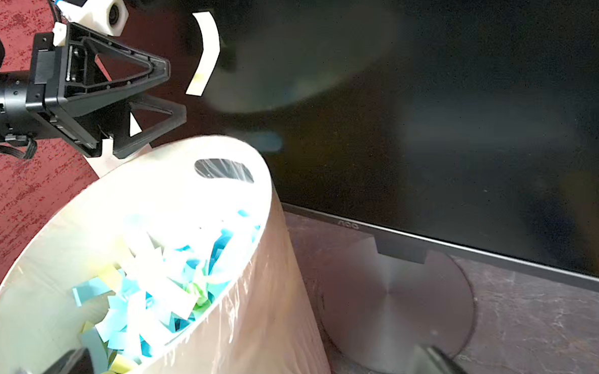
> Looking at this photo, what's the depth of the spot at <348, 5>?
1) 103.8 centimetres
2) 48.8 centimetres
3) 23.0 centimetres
3
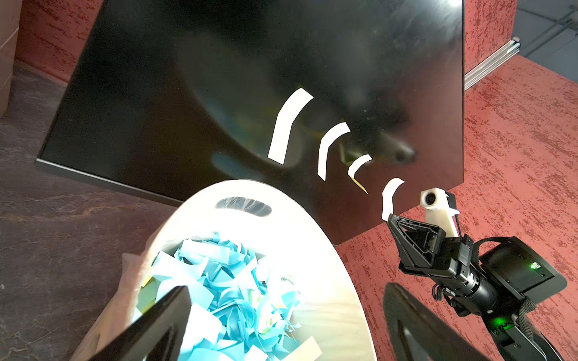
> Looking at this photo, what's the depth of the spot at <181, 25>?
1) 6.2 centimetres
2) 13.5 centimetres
2
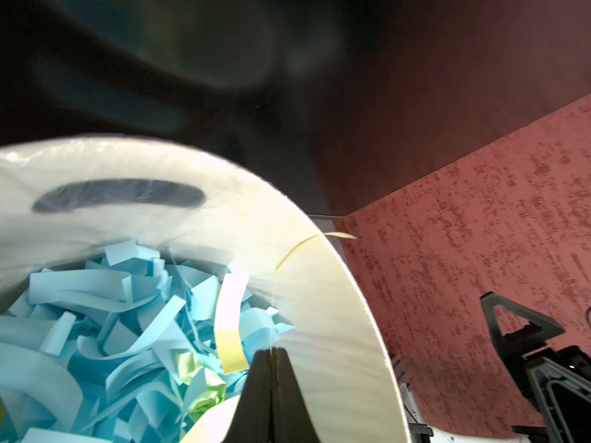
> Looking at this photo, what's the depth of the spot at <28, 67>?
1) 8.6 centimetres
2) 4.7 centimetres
1
